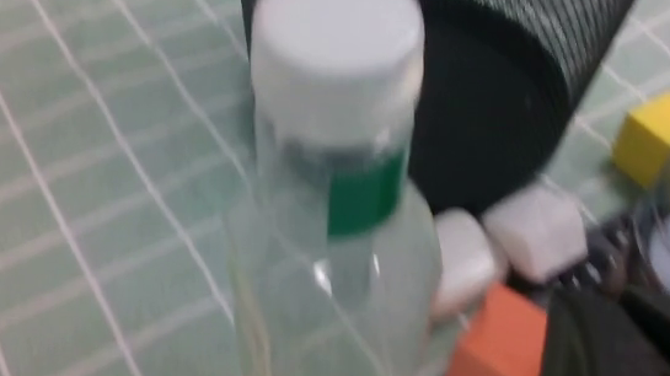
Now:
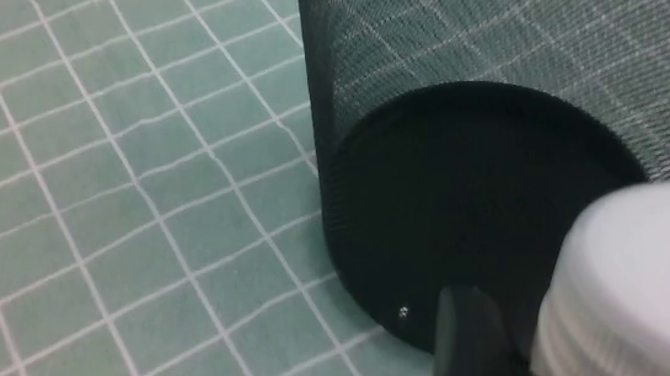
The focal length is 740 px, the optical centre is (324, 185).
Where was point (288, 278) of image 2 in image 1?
[216, 142]
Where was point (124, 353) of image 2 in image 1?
[56, 204]
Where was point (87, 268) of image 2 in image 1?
[22, 133]
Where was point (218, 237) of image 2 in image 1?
[151, 109]
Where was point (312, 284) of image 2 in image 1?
[240, 148]
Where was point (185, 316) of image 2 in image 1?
[116, 174]
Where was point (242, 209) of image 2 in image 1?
[176, 87]
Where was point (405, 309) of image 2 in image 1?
hidden
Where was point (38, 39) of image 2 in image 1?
out of view
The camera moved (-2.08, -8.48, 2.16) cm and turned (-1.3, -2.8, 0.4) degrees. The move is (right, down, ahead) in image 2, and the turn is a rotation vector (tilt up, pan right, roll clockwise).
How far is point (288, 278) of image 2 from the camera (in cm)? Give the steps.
Match in image 1: (216, 142)
Lens distortion: small
Corrected for the turn = (216, 142) rotated by (1.3, 2.8, -0.4) degrees = (252, 126)
Shift in y = 126 − 278 = -152 px
Pixels from centre = 126 − 185 = -59 px
Depth = (focal length × move down − pixels from centre × move ahead) / shift = (740 × (-8.48) − (-59) × 2.16) / (-152) = (-6275.2 − (-127.44)) / (-152) = -6147.76 / (-152) = 40.4 cm
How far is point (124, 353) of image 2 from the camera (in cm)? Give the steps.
Match in image 1: (56, 204)
Lens distortion: small
Corrected for the turn = (56, 204) rotated by (1.3, 2.8, -0.4) degrees = (96, 189)
Shift in y = 189 − 353 = -164 px
Pixels from centre = 189 − 185 = 4 px
Depth = (focal length × move down − pixels from centre × move ahead) / shift = (740 × (-8.48) − 4 × 2.16) / (-164) = (-6275.2 − 8.64) / (-164) = -6283.84 / (-164) = 38.3 cm
